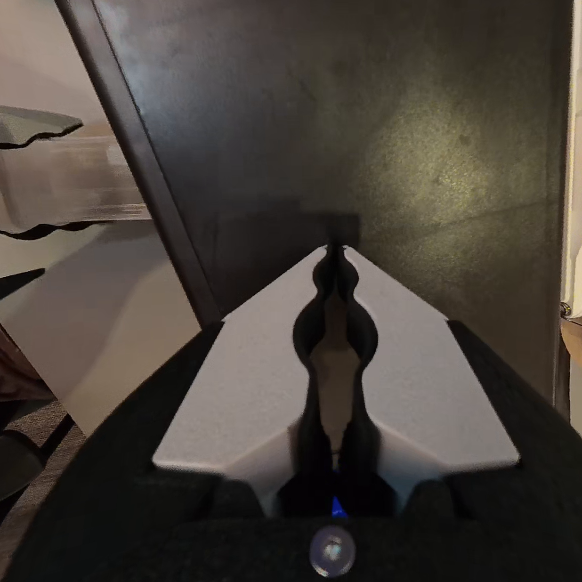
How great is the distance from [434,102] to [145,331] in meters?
0.39

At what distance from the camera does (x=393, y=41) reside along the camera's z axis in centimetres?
12.0

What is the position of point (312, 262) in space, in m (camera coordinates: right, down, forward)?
(0.008, -0.009, 0.119)

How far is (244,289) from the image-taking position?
6.37 inches

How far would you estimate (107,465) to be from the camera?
0.224 ft

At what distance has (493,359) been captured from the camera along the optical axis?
7.9 centimetres

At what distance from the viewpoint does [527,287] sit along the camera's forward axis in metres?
0.15

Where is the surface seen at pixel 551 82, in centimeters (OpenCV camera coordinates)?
(9.1, -7.2, 12.0)

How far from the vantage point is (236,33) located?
123 millimetres

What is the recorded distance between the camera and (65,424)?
97.9 centimetres

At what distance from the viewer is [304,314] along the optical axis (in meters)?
0.10

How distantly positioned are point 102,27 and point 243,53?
43 millimetres

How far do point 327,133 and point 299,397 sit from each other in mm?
97

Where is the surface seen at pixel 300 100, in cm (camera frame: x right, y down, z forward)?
(0.4, -6.5, 13.0)

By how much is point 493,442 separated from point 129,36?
5.95 inches

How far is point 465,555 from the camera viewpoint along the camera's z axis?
4.7 cm
